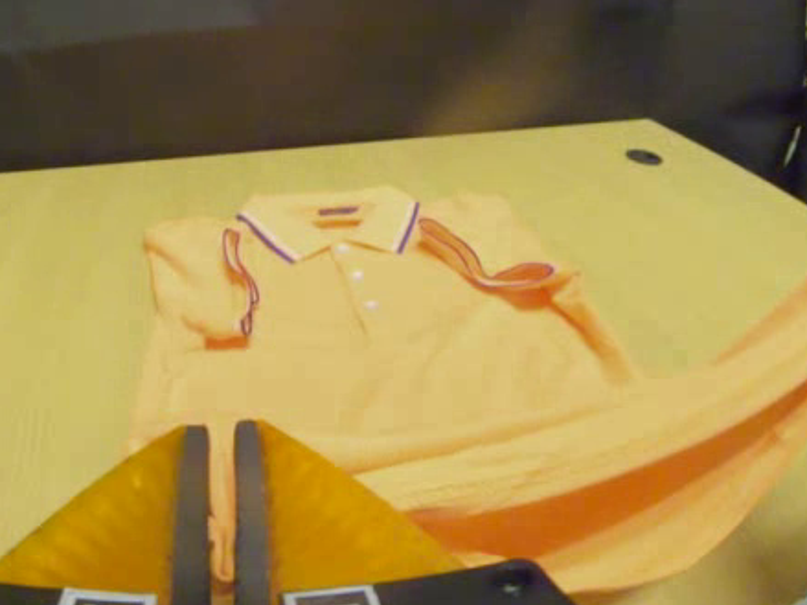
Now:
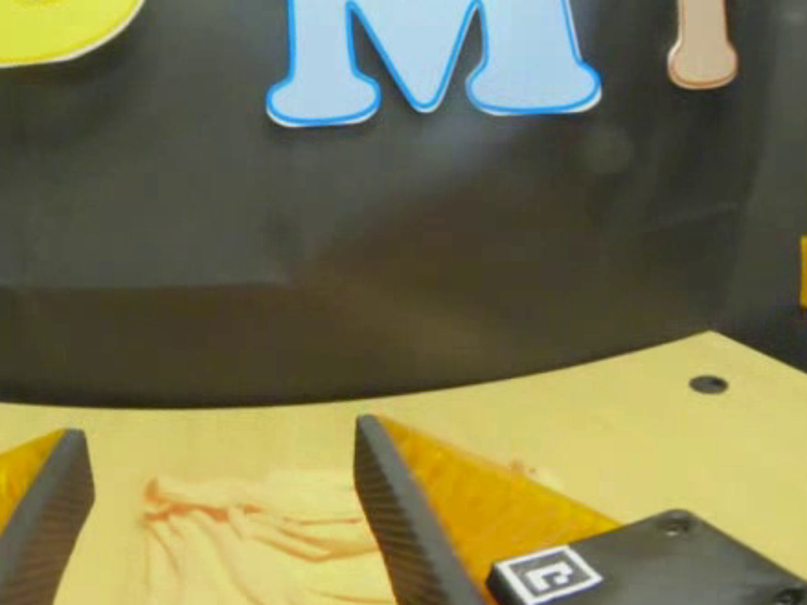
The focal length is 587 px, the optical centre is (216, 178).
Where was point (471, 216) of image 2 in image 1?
out of view
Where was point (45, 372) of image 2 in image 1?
[39, 137]
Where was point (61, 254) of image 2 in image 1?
[54, 23]
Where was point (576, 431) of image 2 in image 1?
[518, 167]
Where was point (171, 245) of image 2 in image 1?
[152, 7]
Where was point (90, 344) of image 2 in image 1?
[84, 104]
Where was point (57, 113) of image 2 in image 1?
out of view
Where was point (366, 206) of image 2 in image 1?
out of view
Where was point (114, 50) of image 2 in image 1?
out of view
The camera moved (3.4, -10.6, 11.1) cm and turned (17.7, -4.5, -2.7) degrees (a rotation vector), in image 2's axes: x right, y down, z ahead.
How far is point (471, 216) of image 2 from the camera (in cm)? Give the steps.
In image 1: out of view, so can't triangulate
Depth ~ 63.0 cm
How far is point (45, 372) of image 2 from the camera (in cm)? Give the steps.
In image 1: (39, 137)
Lens distortion: too large to triangulate
Depth ~ 68.5 cm
